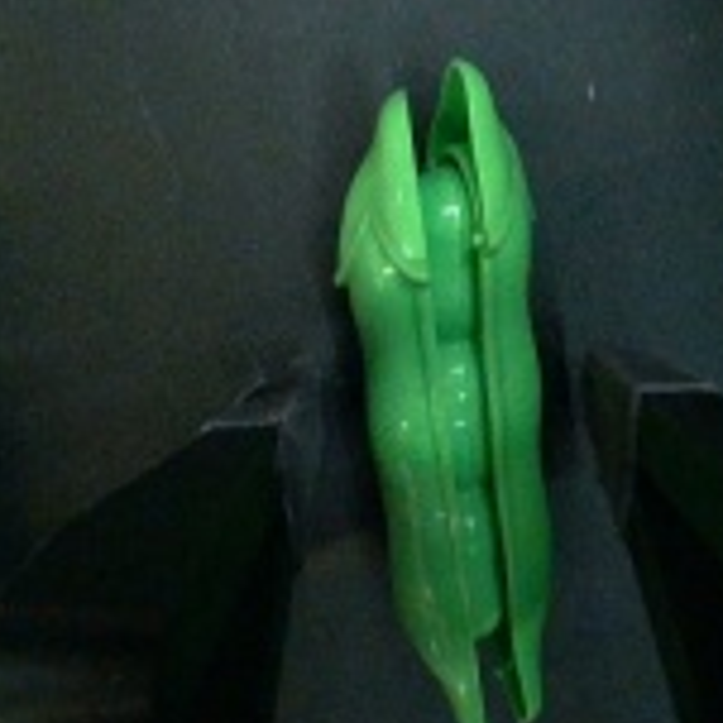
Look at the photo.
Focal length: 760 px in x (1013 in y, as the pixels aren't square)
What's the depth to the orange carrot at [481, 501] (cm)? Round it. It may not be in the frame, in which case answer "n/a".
n/a
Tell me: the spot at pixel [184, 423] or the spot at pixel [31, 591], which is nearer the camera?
spot at pixel [31, 591]
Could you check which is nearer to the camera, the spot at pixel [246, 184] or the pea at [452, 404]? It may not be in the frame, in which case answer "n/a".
pea at [452, 404]
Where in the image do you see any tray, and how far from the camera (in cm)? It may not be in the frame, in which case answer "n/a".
n/a
